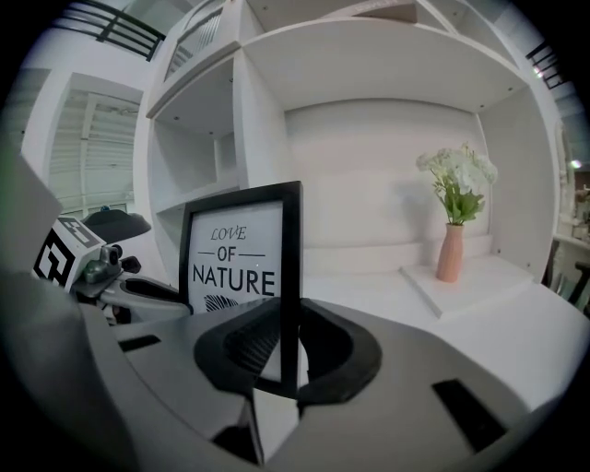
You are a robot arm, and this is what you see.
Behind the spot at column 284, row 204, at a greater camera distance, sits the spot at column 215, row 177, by 31 cm.
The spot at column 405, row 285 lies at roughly 27 cm from the camera.
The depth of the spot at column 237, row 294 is 12 cm.
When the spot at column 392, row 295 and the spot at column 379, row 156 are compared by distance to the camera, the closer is the spot at column 392, row 295.
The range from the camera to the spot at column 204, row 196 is 19 cm.
